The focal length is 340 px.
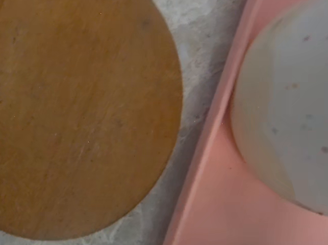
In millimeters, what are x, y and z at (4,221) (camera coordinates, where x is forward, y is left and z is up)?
(118, 59, -36)

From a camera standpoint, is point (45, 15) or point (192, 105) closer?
point (45, 15)

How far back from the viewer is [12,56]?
122 millimetres

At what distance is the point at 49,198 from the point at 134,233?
0.150ft

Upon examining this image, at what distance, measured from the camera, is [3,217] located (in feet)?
0.387

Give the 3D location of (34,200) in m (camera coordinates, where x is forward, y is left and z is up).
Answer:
(0.124, 0.049, -0.029)

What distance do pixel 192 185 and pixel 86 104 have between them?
0.180 feet

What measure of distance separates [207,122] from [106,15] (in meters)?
0.062

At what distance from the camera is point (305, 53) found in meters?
0.137

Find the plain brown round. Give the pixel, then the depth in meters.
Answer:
(47, 90), 0.129 meters

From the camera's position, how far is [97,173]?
13.9 cm

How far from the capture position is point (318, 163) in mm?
136

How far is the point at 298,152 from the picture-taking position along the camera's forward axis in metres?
0.140

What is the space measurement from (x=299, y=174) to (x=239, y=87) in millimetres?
40

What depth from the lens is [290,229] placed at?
0.193m

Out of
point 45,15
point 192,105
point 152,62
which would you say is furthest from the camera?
point 192,105

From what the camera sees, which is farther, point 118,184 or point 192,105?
point 192,105

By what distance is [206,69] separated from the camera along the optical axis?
176 millimetres
